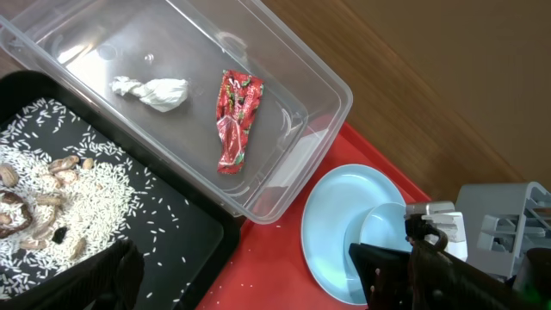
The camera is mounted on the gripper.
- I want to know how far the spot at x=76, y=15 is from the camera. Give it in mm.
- Maybe 319 millimetres.
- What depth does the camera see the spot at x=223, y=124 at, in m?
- About 0.340 metres.
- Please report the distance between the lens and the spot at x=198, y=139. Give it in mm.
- It's about 340 millimetres away.
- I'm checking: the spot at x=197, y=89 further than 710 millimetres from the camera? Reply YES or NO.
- NO
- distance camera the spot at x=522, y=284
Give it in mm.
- Its depth is about 176 millimetres.
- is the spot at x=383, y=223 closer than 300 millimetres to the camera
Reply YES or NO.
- NO
